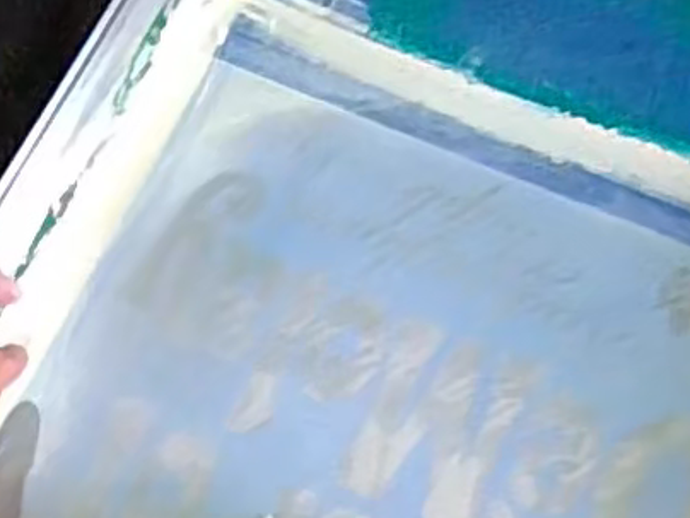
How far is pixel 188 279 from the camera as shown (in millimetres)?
582

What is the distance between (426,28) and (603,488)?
303mm

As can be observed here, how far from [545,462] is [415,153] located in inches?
7.71

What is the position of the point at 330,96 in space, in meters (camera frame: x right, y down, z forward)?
(-0.010, -0.099, 0.642)

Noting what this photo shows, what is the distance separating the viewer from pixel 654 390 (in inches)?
23.52

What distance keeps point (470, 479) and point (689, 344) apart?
0.492 feet

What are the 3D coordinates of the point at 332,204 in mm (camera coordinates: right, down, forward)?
(-8, -32, 610)

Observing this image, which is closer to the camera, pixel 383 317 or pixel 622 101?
pixel 383 317

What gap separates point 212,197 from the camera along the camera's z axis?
1.966 ft

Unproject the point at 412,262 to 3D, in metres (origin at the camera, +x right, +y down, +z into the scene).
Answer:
(0.039, 0.002, 0.609)

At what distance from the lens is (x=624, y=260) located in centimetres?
62.0

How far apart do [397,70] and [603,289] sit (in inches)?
7.21

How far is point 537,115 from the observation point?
64.8cm

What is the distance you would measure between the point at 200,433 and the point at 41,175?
170 mm

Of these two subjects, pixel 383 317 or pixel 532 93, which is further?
pixel 532 93

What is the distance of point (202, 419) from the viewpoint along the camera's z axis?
0.558m

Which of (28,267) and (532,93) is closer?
(28,267)

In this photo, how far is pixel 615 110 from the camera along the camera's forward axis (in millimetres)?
663

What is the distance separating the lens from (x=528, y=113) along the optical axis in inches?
25.53

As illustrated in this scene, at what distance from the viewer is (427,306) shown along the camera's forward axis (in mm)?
605

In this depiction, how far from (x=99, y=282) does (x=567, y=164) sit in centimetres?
28.7
